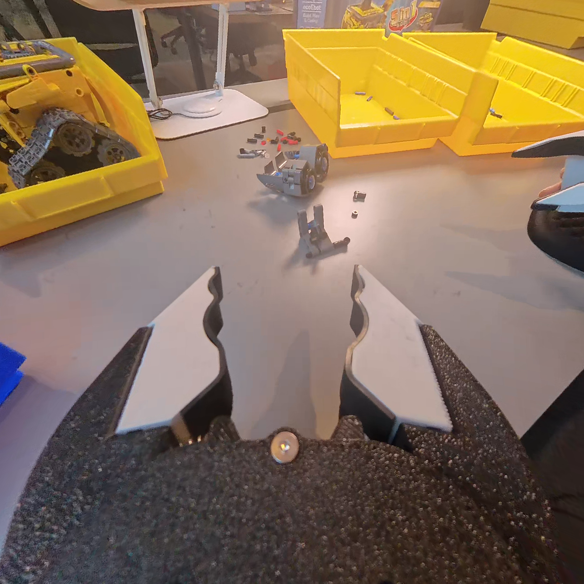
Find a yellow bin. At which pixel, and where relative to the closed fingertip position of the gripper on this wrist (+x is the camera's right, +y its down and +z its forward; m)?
(132, 177), offset (-0.178, -0.114, 0.121)

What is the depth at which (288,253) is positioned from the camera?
27.1cm

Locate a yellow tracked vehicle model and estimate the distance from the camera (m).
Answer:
(57, 126), 0.254 m

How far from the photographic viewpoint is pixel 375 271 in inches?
10.28

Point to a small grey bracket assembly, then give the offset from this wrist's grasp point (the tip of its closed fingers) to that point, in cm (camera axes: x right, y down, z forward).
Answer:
[316,235], offset (2.6, -4.7, 11.3)

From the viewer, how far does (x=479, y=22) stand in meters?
0.76

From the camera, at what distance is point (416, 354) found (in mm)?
79

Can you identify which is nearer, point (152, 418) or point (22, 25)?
point (152, 418)

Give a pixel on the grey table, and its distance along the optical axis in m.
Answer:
(126, 284), 0.239 m

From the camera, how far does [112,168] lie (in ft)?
0.85

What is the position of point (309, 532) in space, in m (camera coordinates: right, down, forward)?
(0.003, 0.040, 0.041)

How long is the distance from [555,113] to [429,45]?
27.1 centimetres

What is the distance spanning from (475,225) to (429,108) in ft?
0.82

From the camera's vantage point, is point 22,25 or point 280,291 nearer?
point 280,291

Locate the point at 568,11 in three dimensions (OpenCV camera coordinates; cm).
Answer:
(68.6, -69.5, 60.8)

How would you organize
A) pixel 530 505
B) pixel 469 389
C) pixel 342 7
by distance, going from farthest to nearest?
pixel 342 7
pixel 469 389
pixel 530 505

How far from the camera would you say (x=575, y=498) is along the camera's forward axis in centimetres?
14.6

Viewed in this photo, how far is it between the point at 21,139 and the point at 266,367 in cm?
36.6

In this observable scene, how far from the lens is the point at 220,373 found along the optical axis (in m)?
0.07

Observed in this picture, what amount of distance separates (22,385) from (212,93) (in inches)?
23.35

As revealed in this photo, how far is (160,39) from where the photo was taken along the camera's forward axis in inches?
127.50
